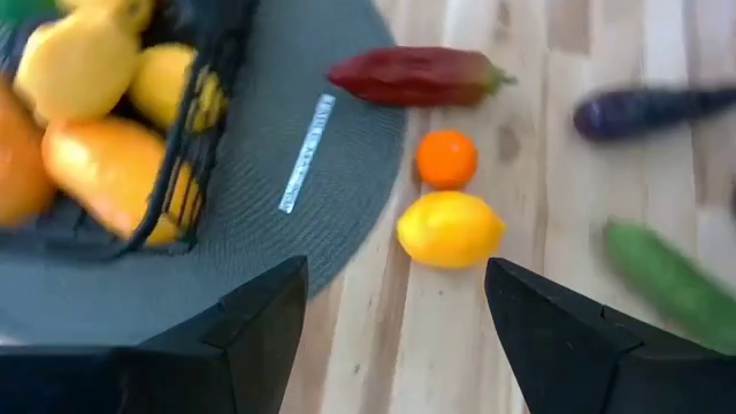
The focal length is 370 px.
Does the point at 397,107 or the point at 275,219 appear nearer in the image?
the point at 275,219

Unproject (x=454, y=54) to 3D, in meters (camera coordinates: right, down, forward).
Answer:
(0.061, -0.113, 0.269)

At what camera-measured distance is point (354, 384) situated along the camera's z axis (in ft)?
0.780

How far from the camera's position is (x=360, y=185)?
0.889 ft

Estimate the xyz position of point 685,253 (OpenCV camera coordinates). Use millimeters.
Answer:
(238, 33, 278)

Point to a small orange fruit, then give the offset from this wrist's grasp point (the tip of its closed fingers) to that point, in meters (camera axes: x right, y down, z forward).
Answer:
(446,158), offset (0.042, -0.055, 0.147)

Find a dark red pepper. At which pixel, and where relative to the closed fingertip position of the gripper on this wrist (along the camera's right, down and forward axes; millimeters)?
(416, 75), offset (23, -115, 155)

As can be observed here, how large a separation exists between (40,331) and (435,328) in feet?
0.823

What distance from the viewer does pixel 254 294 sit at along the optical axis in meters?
0.077

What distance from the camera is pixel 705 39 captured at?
331 millimetres

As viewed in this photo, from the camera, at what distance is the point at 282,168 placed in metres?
0.270

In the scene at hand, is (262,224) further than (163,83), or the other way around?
(262,224)

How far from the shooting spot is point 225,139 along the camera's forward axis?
273 mm

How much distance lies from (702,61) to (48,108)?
490 mm

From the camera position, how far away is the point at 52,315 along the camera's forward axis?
0.234 metres

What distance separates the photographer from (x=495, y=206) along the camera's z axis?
0.276m

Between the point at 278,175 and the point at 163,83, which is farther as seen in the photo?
the point at 278,175

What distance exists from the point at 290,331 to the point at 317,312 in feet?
0.537

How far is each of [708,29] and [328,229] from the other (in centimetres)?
38.6

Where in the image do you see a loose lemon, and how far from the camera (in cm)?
(450, 229), 22.7 cm
